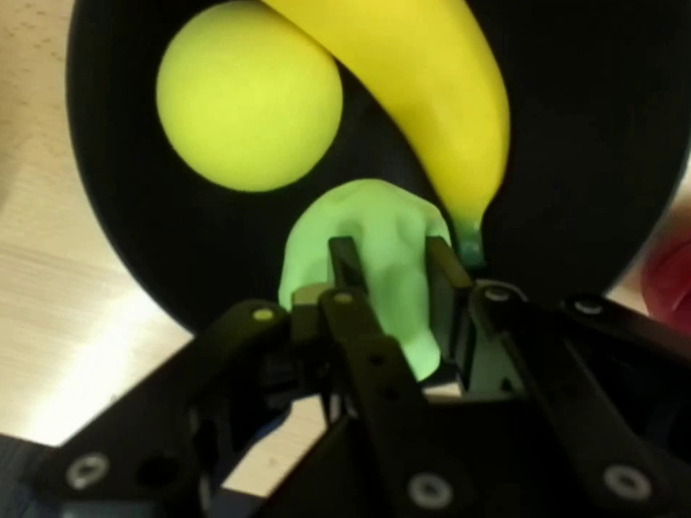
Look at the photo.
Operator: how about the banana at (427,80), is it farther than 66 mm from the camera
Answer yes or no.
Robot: yes
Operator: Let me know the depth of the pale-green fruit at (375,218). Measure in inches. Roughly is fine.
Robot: Its depth is about 6 in.
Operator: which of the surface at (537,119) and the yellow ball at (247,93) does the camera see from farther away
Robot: The surface at (537,119) is further.
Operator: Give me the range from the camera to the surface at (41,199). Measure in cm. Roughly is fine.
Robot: Somewhere near 22 cm.
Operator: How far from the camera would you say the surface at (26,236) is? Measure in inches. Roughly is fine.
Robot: I'd estimate 9 in.
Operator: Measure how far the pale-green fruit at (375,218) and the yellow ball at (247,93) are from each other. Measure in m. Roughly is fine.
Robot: They're about 0.05 m apart.
